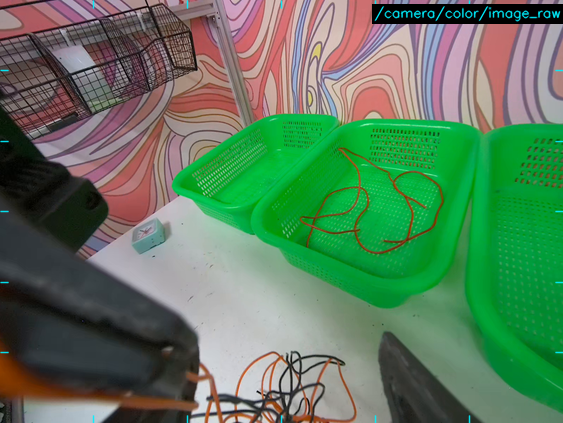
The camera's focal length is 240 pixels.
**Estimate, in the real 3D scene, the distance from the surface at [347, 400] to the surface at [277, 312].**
~5.1in.

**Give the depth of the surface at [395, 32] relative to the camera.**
~17.3in.

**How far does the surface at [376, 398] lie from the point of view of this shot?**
~9.7in.

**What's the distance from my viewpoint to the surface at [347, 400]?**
~9.8in.

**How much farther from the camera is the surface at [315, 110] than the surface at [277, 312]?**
~12.2in.

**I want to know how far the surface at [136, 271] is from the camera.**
~19.1in.

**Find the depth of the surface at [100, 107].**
~17.8in.

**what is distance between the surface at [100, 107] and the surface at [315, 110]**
~19.1in.

